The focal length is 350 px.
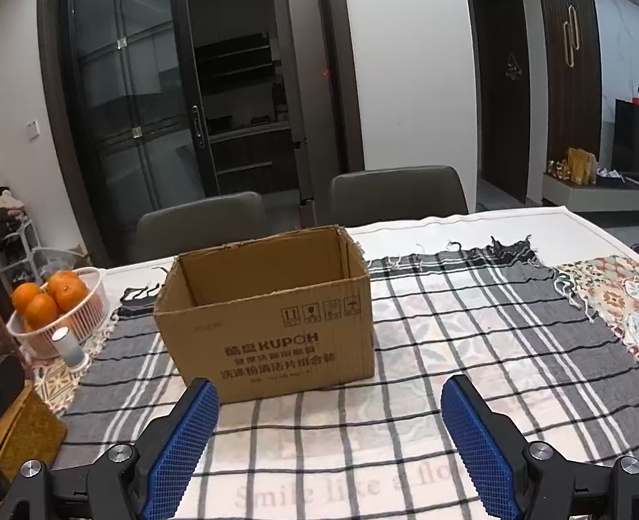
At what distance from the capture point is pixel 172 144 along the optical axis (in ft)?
5.19

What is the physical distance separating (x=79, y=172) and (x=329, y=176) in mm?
1402

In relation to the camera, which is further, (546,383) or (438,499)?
(546,383)

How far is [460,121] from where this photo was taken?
4.968ft

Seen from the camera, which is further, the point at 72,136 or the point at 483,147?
the point at 483,147

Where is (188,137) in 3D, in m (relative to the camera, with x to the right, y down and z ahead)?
(-0.653, -0.618, 1.580)

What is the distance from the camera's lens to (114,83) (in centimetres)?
139.3

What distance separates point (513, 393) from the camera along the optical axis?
1.146 feet

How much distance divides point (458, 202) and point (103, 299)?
2.980ft

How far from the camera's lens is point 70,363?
18.57 inches

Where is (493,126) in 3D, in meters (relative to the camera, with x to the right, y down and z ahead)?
(1.833, -1.456, 3.180)

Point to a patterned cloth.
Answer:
[628,306]

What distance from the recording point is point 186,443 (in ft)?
0.28

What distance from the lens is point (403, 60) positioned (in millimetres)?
1371

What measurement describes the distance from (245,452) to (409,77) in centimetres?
158.8

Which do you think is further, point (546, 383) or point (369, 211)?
point (369, 211)

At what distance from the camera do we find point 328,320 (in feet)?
1.18

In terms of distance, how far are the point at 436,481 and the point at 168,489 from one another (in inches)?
11.86
